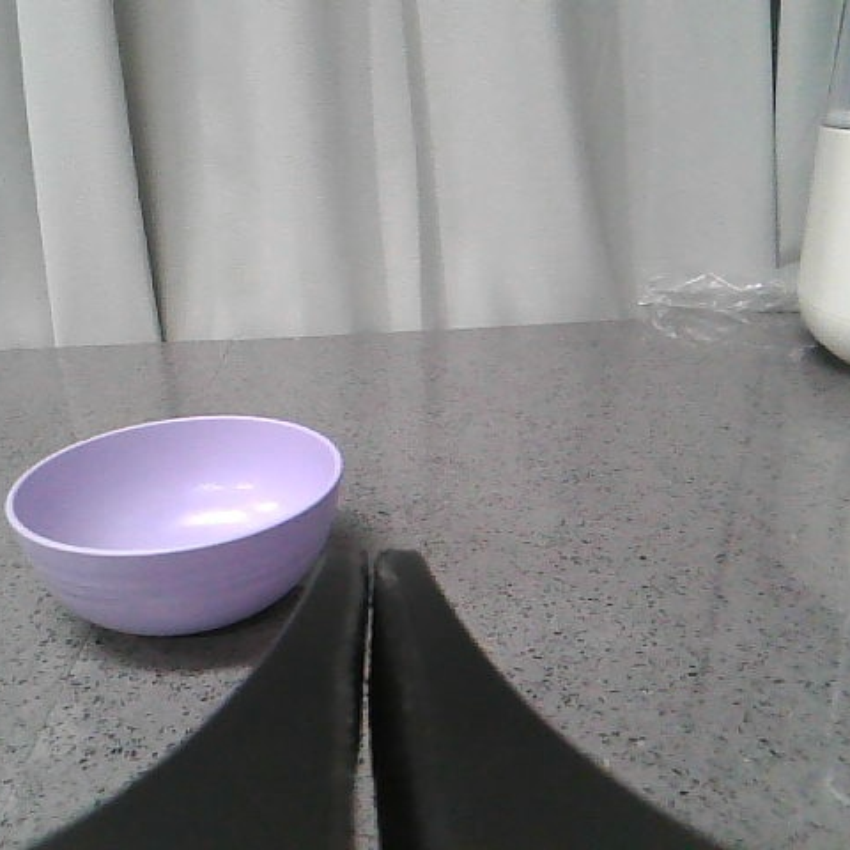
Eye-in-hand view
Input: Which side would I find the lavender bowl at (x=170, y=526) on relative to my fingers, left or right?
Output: My answer: left.
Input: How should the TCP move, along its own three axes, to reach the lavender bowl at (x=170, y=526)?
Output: Go 9.1 cm left, 13.1 cm down and 25.7 cm forward.
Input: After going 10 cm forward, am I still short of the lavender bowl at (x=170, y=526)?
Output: Yes.
